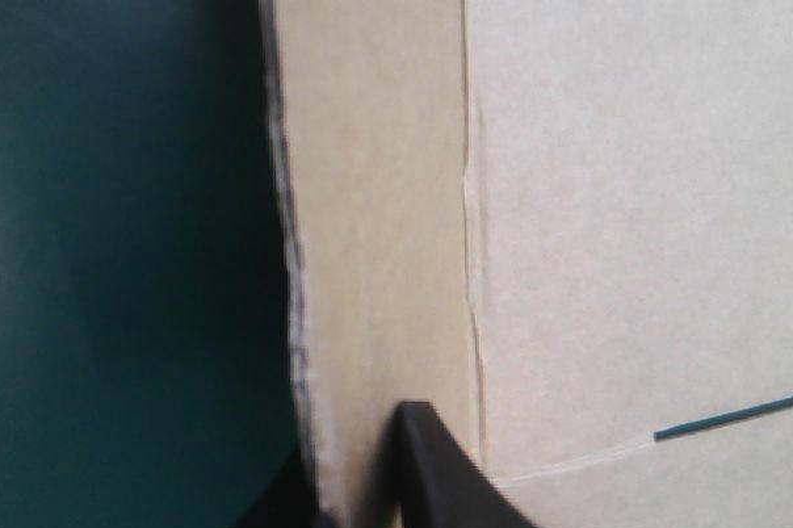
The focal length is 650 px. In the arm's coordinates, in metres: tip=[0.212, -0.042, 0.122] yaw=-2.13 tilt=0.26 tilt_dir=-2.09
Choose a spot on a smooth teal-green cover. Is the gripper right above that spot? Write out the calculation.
Smooth teal-green cover: at (124, 420)
Where the gripper would land: (376, 453)
Offset right in the picture ≈ -0.050 m
Offset up in the picture ≈ -0.014 m (measured parallel to the ground, though from here the point appears above the landing spot)
Picture right, in the arm's axes = (cos(yaw), sin(yaw)) = (cos(-2.13), sin(-2.13)) = (-0.531, -0.848)
Picture up, in the arm's axes = (-sin(yaw), cos(yaw)) = (0.848, -0.531)
Move = offset right × picture right + offset up × picture up = -0.050 × (-0.531, -0.848) + (-0.014) × (0.848, -0.531) = (0.015, 0.050) m
Goal = tip + move = (0.212, -0.042) + (0.015, 0.050) = (0.227, 0.008) m
Length of the move = √(0.015² + 0.050²) = 0.052 m
Lined up (within 0.02 m)? 0.052 ≥ 0.02, so no
